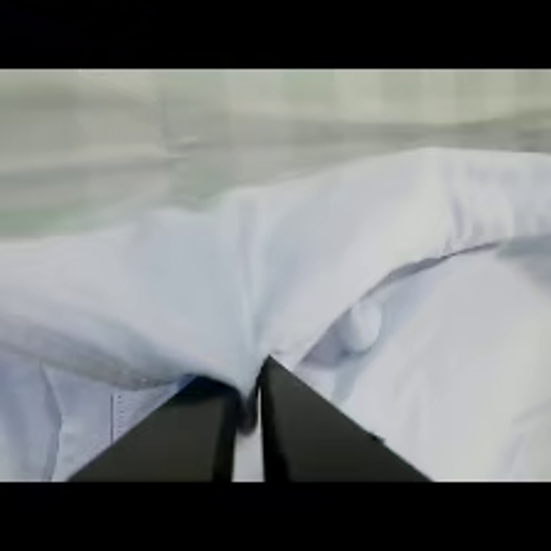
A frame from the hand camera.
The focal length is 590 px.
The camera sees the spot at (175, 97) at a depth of 0.27 meters.
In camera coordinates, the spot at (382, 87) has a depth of 0.36 meters.
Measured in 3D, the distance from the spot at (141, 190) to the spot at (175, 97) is 0.05 meters.
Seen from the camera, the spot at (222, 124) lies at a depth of 0.29 meters.
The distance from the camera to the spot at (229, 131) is 0.29 meters.
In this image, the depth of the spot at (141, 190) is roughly 0.26 meters.
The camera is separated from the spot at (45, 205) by 0.24 meters.
